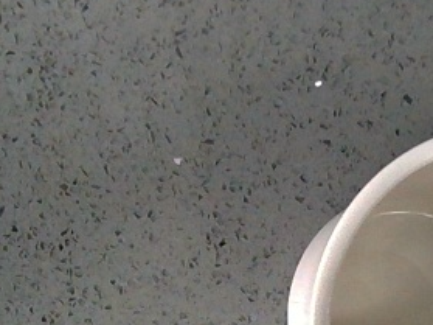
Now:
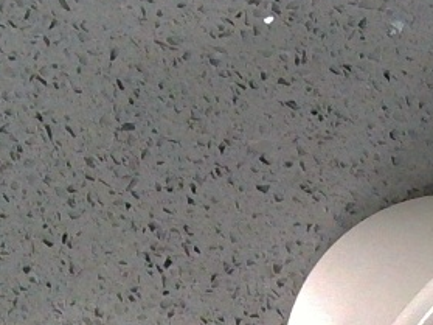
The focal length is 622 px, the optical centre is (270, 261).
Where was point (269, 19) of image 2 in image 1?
[318, 83]
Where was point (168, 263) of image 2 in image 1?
[223, 242]
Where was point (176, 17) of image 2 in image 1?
[254, 72]
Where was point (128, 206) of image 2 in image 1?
[200, 196]
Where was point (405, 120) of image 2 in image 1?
hidden
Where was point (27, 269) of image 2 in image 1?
[120, 231]
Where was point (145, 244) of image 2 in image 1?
[208, 226]
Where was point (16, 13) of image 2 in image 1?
[145, 54]
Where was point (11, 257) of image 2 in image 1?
[111, 220]
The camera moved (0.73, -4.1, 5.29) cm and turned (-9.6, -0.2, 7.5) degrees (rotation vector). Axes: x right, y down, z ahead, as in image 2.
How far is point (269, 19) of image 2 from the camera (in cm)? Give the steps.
In image 1: (318, 83)
Lens distortion: small
With the camera's turn undone = (318, 83) rotated by (9.6, 0.2, -7.5) degrees = (291, -42)
Disparity in y = -42 − 19 = -61 px
Pixels from centre = -42 − 261 = -303 px
Depth = (focal length × move down − pixels from centre × move ahead) / disparity = (622 × (-4.1) − (-303) × 5.29) / (-61) = (-2550.2 − (-1602.87)) / (-61) = -947.33 / (-61) = 15.5 cm
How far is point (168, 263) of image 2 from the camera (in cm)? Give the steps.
In image 1: (223, 242)
Lens distortion: small
With the camera's turn undone = (223, 242) rotated by (9.6, 0.2, -7.5) degrees = (215, 143)
Disparity in y = 143 − 263 = -120 px
Pixels from centre = 143 − 261 = -118 px
Depth = (focal length × move down − pixels from centre × move ahead) / disparity = (622 × (-4.1) − (-118) × 5.29) / (-120) = (-2550.2 − (-624.22)) / (-120) = -1925.98 / (-120) = 16.0 cm
